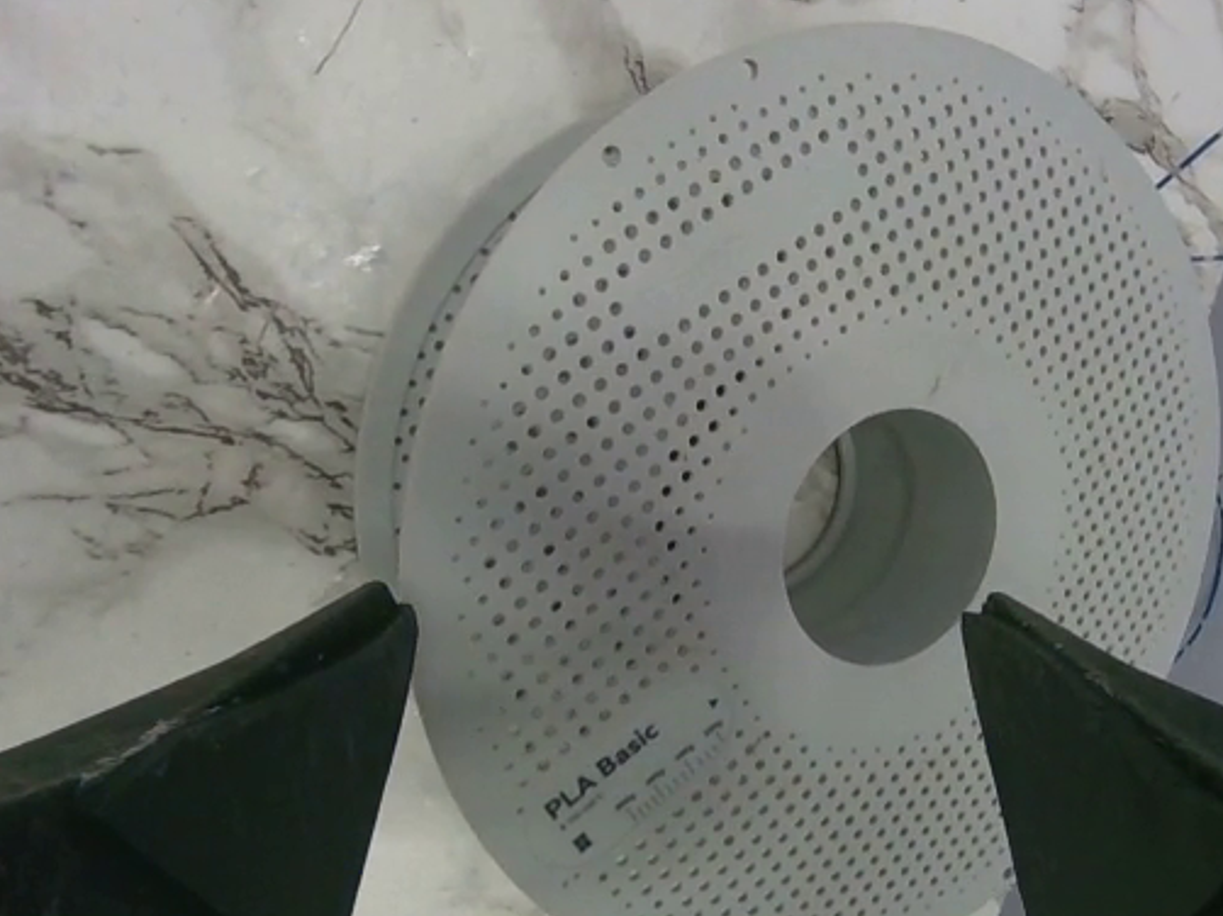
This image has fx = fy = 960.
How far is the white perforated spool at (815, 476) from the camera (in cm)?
19.1
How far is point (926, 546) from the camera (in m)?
0.224
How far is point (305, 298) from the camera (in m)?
0.200
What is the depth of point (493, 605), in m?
0.160
